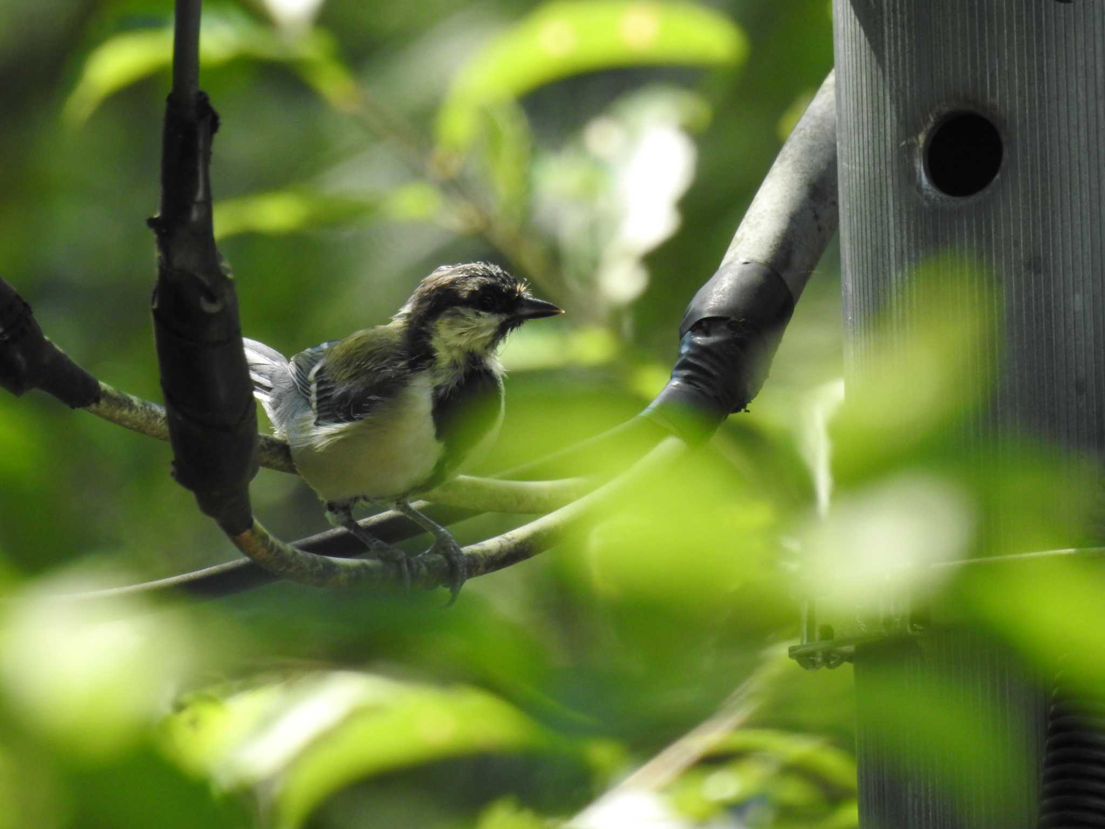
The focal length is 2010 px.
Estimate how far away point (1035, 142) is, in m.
0.68
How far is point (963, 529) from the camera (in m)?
0.48
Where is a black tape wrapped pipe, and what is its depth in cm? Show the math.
Position in the image: (200, 328)
Endpoints: (174, 96), (226, 531)
Size in the image = sqrt((226 - 174)**2 + (531 - 96)**2) = 438 px
Physical size ~ 11.7 cm
Depth = focal length * physical size / size in the image = 2010 * 11.7 / 438 = 53.7 cm
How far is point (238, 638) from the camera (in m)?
0.49
